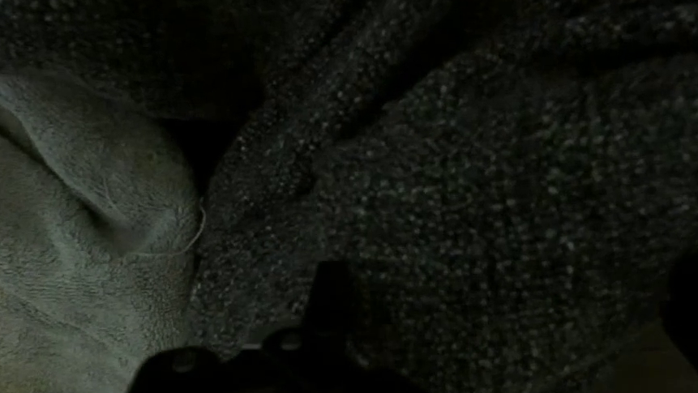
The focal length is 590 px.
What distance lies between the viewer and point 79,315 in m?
0.284

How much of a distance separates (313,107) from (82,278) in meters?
0.148

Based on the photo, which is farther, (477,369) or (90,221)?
(90,221)

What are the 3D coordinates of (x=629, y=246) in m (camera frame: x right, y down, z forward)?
(0.067, 0.012, 0.137)

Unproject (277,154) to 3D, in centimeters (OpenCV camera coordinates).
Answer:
(-2.5, -1.5, 21.2)

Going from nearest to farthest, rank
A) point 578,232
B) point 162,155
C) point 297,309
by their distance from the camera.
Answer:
point 578,232, point 297,309, point 162,155

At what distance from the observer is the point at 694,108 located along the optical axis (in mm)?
140

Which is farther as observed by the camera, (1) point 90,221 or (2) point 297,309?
(1) point 90,221

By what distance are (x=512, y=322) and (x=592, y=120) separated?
53mm

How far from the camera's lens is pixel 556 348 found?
5.53 inches

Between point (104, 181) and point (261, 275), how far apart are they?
0.101m

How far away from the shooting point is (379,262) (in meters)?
0.157

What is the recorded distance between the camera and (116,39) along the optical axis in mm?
205

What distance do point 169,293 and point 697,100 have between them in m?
0.229

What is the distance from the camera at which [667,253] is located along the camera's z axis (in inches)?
5.40

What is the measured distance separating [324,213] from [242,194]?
0.067 m

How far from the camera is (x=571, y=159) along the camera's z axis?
0.140m

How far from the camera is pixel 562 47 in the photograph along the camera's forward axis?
6.14 inches

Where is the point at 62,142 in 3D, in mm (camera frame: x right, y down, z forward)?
(-118, -22, 258)

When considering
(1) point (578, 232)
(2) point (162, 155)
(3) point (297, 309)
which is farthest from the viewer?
(2) point (162, 155)

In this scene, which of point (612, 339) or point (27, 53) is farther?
point (27, 53)

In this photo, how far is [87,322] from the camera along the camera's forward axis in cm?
28.6

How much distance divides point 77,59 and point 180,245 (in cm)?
9.8
